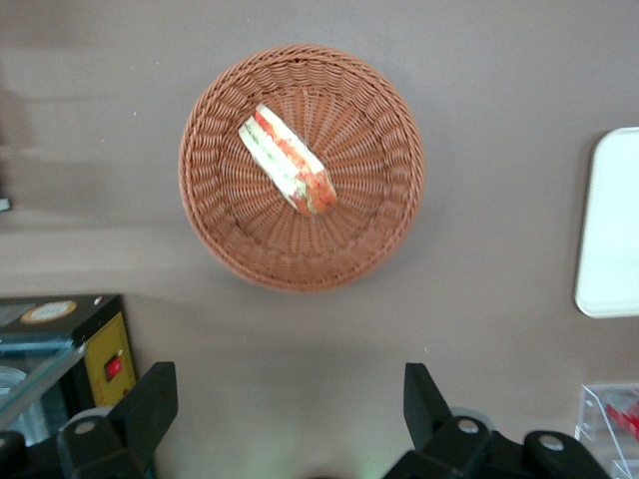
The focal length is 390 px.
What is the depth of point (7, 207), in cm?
52.0
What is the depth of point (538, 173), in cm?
51.5
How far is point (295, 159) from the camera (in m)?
0.403
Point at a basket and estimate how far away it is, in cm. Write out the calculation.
Pixel: (384, 227)
Endpoints: (301, 45), (301, 290)
Apparent span = 290 − 45 = 245 px
Real span ≈ 28.7 cm
Distance from the camera = focal length × real span ÷ apparent span = 390 × 28.7 ÷ 245 = 45.7 cm
